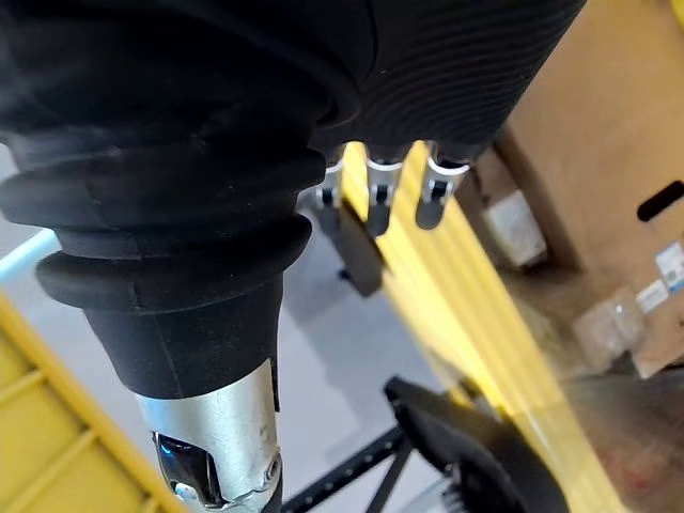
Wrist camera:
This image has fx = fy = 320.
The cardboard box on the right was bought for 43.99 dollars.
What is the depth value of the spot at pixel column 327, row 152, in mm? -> 103 mm
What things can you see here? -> A black robotic hand with silver metal joints, yellow objects, brown cardboard with white labels, small packages and a blurry black object.
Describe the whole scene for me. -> A black robotic hand with a ribbed rubbery thumb cover and silver metal joints fills the upper left of the view. Behind it are yellow objects, a pale grey surface and a blurry black object near the bottom. On the right is brown cardboard with white labels and some small packages.
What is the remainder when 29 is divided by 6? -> The remainder is 5.
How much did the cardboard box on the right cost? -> The cardboard box cost 43.99 dollars.
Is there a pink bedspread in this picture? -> No, there isn't.
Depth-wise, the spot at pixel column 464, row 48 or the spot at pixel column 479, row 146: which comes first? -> the spot at pixel column 464, row 48
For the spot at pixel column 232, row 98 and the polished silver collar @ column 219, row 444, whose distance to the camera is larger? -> the polished silver collar @ column 219, row 444
